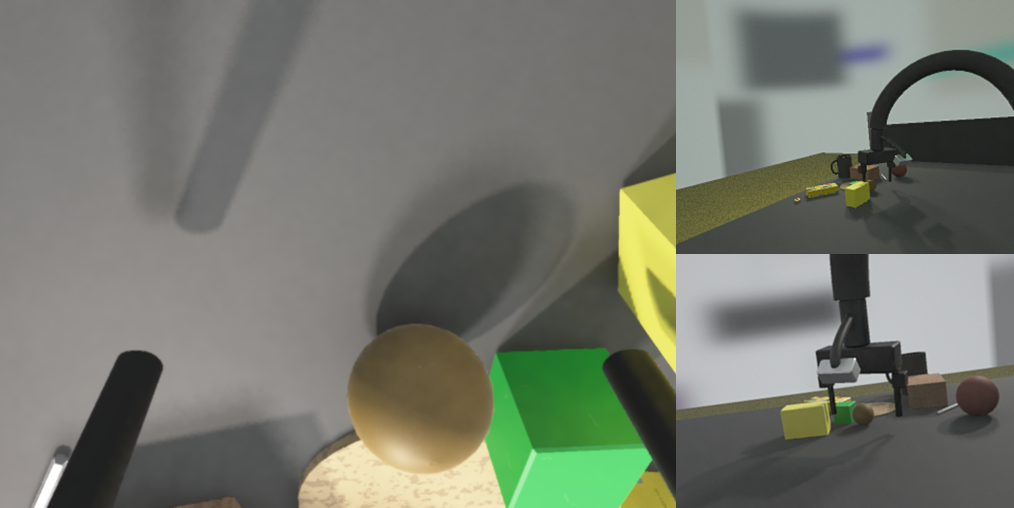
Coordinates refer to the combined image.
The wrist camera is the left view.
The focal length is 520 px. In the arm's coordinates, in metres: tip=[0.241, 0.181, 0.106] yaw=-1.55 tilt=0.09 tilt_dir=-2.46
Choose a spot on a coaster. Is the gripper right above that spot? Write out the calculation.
Coaster: at (391, 488)
Where the gripper would land: (369, 291)
Error right in the picture ≈ 0.012 m
Error up in the picture ≈ -0.102 m
Picture right, in the arm's axes = (cos(yaw), sin(yaw)) = (cos(-1.55), sin(-1.55)) = (0.021, -1.000)
Picture up, in the arm's axes = (-sin(yaw), cos(yaw)) = (1.000, 0.021)
Move = error right × picture right + error up × picture up = 0.012 × (0.021, -1.000) + (-0.102) × (1.000, 0.021) = (-0.102, -0.014) m
Goal = tip + move = (0.241, 0.181) + (-0.102, -0.014) = (0.139, 0.167) m
Distance to move = √((-0.102)² + (-0.014)²) = 0.103 m
Lined up (within 0.02 m)? 0.103 ≥ 0.02, so no
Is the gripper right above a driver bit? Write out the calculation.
Driver bit: at (50, 480)
Where the gripper would land: (369, 291)
Error right in the picture ≈ -0.116 m
Error up in the picture ≈ -0.084 m
Picture right, in the arm's axes = (cos(yaw), sin(yaw)) = (cos(-1.55), sin(-1.55)) = (0.021, -1.000)
Picture up, in the arm's axes = (-sin(yaw), cos(yaw)) = (1.000, 0.021)
Move = error right × picture right + error up × picture up = -0.116 × (0.021, -1.000) + (-0.084) × (1.000, 0.021) = (-0.086, 0.114) m
Goal = tip + move = (0.241, 0.181) + (-0.086, 0.114) = (0.155, 0.295) m
Distance to move = √((-0.086)² + 0.114²) = 0.143 m
Lined up (within 0.02 m)? 0.143 ≥ 0.02, so no
